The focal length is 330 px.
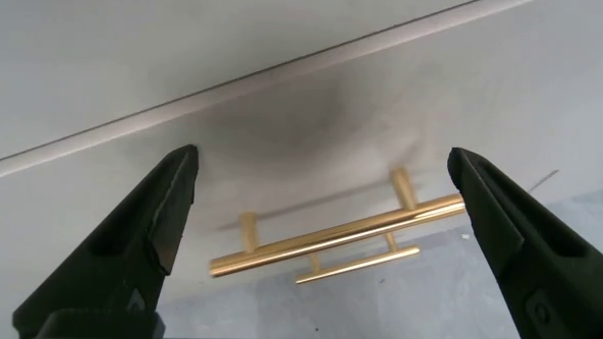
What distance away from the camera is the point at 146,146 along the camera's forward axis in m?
0.132

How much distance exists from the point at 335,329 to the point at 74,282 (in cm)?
59.6

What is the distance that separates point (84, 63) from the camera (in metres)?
0.099

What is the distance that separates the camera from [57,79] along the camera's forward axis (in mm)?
102

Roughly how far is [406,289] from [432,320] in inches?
2.48

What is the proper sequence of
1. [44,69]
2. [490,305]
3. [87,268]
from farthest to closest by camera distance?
[490,305]
[44,69]
[87,268]

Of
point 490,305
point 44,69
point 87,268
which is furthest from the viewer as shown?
point 490,305

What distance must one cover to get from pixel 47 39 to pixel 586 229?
715 mm

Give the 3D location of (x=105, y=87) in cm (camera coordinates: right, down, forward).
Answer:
(-6.6, -2.8, 10.9)

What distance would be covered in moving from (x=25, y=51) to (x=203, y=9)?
0.167ft

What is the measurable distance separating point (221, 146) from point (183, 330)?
0.628 m

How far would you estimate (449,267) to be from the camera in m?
0.576

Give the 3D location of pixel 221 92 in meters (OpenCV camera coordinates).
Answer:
(-0.029, -0.028, 0.120)

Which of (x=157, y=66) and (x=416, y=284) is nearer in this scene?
(x=157, y=66)

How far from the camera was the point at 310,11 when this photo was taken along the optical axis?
10.2 centimetres

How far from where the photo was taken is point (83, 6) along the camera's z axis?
83 mm

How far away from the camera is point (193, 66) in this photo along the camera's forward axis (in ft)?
0.361

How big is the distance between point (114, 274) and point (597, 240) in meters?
0.704

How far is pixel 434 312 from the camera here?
56.9 cm

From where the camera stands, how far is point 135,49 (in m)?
0.099

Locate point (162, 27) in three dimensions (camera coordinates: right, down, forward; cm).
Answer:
(-4.1, -4.1, 9.5)

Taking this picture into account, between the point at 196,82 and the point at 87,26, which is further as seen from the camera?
the point at 196,82

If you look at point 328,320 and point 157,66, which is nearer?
point 157,66
